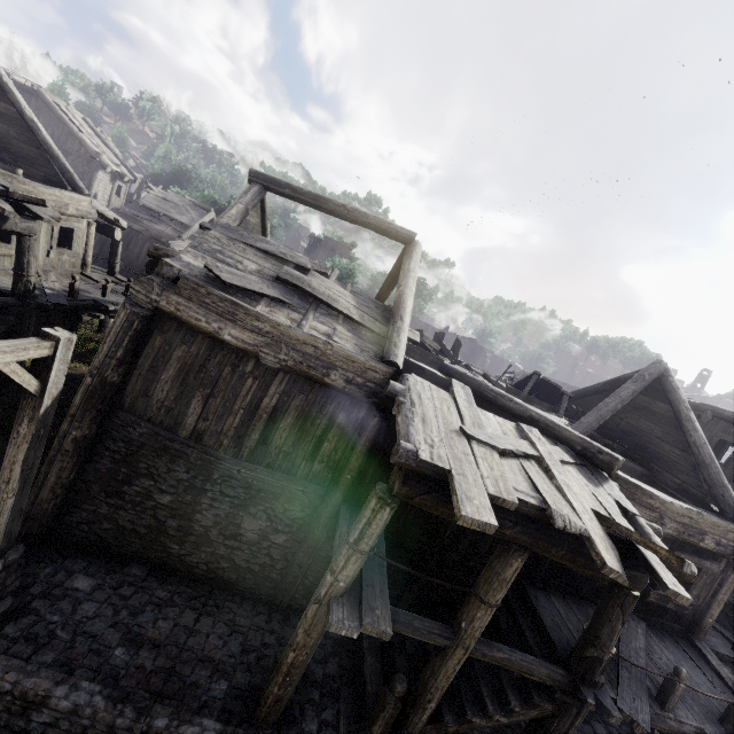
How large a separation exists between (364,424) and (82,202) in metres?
14.8

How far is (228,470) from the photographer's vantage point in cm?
731

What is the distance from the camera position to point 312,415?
7.33 m

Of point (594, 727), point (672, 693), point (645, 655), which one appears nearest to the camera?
point (672, 693)

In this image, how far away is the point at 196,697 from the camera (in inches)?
234

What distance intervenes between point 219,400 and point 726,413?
1819 cm

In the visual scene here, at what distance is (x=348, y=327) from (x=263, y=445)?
2.97 m

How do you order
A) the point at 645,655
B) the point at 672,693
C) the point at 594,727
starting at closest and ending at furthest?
the point at 672,693 → the point at 645,655 → the point at 594,727

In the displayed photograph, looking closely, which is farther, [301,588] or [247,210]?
[247,210]

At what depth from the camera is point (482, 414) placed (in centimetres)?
729

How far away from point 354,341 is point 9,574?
6.70 metres

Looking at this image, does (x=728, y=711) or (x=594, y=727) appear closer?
(x=728, y=711)

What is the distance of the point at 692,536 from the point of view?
27.6 ft

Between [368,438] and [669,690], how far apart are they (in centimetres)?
689

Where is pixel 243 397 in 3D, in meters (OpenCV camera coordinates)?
(-2.40, 0.59, 7.14)

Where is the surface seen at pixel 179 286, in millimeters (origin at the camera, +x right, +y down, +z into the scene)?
(-3415, -1472, 6684)

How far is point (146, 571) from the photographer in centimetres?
762

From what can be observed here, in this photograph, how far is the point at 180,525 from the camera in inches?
298

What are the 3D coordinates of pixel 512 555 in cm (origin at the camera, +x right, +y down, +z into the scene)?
(223, 290, 564)

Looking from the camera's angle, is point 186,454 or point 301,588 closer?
point 186,454

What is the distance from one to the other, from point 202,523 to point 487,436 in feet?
19.6

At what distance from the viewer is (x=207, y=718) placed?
18.6ft

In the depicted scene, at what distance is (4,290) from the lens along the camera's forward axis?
34.8 feet
